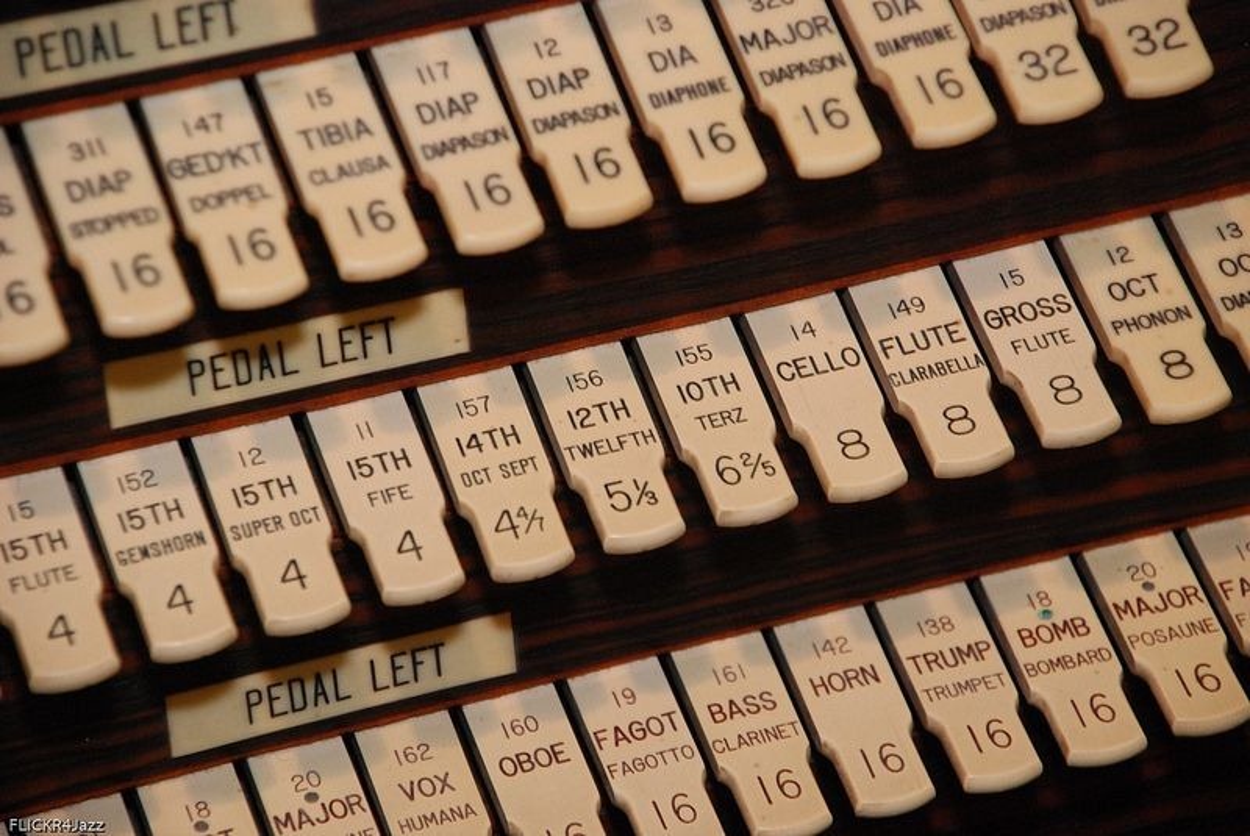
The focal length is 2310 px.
**Question:** What's the depth of the engraved nameplate at [286, 358] in this frame? No need to be exact.
**Answer:** 41 centimetres

**Question:** 4 centimetres wide hole, the stop tab engraved number at [110, 219] pass or not
Yes or no?
**Answer:** yes

**Question:** Work out how long the engraved nameplate at [286, 358] is. No need to be exact.
**Answer:** 6 centimetres

**Question:** How far off is the stop tab engraved number at [110, 219] from the engraved nameplate at [286, 358]? No need to be exact.
**Answer:** 4 centimetres

